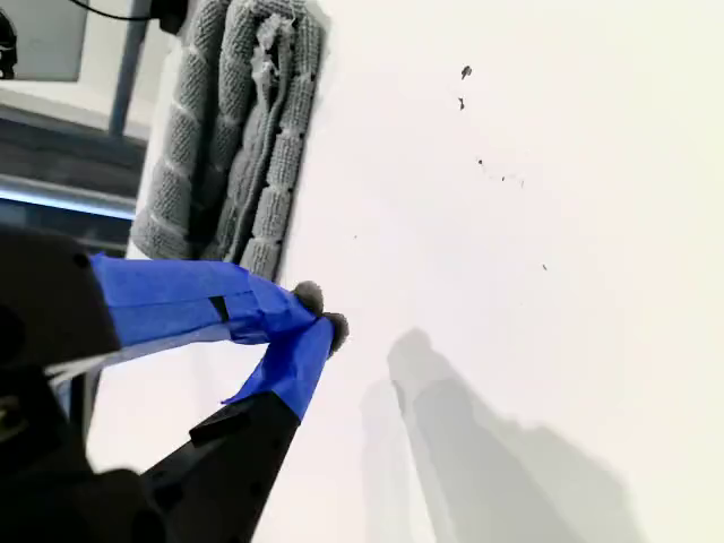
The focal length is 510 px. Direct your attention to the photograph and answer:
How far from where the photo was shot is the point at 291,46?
21.9cm

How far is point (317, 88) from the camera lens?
0.701 ft
